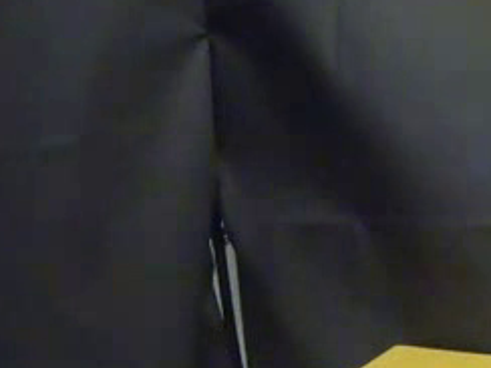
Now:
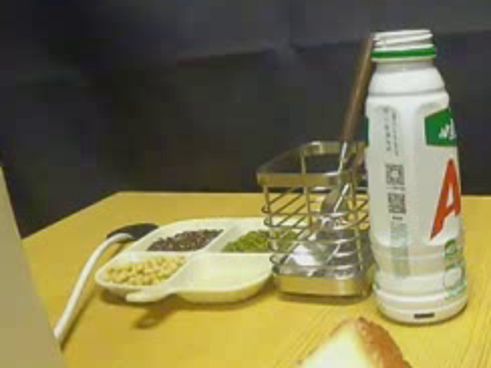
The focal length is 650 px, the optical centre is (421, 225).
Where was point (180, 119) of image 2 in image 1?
[474, 280]
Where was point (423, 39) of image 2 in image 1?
out of view
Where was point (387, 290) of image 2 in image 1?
out of view
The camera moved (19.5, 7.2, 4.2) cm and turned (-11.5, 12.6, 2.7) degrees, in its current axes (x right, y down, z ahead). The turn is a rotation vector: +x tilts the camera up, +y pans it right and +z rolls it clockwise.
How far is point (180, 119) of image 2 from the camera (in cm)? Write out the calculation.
Match in image 1: (474, 280)
Lens distortion: too large to triangulate
Depth by eye ≈ 78.8 cm
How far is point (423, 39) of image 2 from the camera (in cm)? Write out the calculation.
Match in image 1: out of view, so can't triangulate
Depth by eye ≈ 38.6 cm
